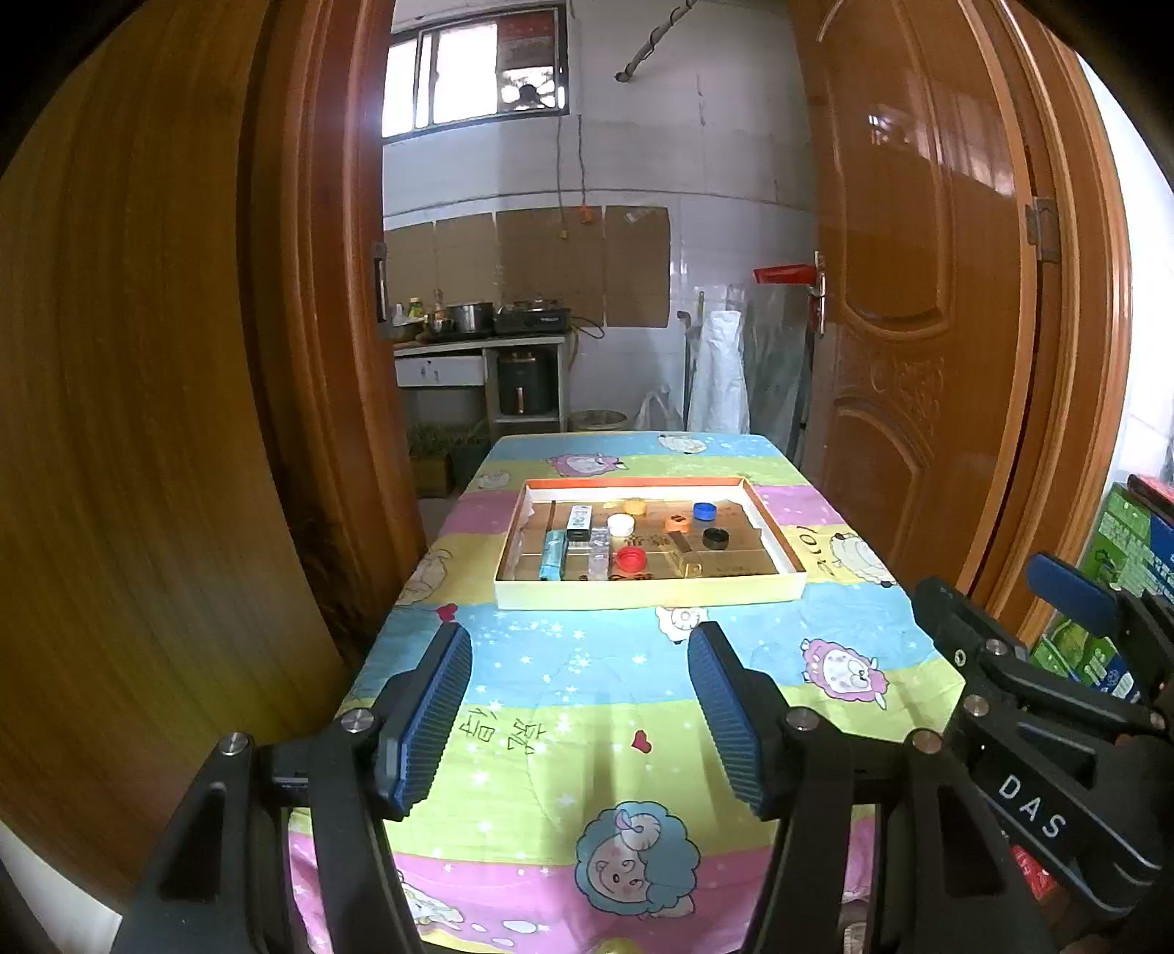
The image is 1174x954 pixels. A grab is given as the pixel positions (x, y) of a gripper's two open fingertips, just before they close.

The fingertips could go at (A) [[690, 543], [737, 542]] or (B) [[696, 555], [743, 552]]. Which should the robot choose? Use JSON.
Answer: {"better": "A", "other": "slips"}

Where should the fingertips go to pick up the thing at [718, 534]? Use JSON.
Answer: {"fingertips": [[693, 541], [737, 547]]}

